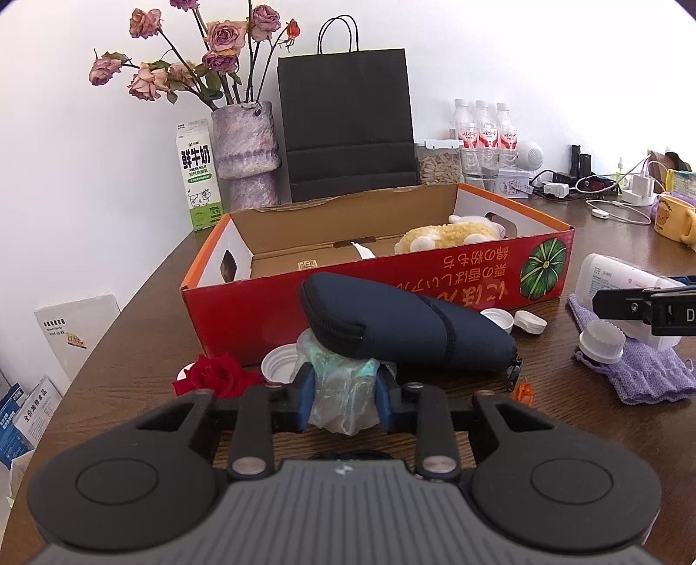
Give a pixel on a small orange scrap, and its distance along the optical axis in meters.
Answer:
[522,389], 0.170 meters

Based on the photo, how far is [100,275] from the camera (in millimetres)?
741

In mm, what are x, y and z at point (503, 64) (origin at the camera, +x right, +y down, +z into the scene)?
(407, -586, 613)

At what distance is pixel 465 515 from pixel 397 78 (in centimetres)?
66.9

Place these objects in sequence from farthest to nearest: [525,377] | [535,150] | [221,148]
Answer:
[535,150]
[221,148]
[525,377]

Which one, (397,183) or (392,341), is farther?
(397,183)

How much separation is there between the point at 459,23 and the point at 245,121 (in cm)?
57.8

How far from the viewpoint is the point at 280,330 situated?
222 millimetres

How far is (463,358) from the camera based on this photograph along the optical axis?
0.170 meters

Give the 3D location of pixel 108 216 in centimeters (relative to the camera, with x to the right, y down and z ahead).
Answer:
(-62.5, -19.6, 67.3)

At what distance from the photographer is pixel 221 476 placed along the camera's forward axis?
0.056m

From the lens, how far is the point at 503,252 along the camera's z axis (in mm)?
229

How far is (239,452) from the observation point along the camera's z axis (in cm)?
6.3

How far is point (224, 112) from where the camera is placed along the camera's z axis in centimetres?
52.0

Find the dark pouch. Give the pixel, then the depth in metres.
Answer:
(404,326), 0.151 metres

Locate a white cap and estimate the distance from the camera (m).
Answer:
(278, 367), 0.207 m

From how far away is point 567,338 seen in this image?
0.722ft

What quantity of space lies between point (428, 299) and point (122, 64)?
2.186ft

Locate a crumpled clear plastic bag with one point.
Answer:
(342, 393)

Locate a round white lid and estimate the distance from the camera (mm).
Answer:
(602,343), 179 mm

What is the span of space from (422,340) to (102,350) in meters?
0.314

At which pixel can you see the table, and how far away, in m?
(580,402), 0.163 m

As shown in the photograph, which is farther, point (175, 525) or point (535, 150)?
point (535, 150)
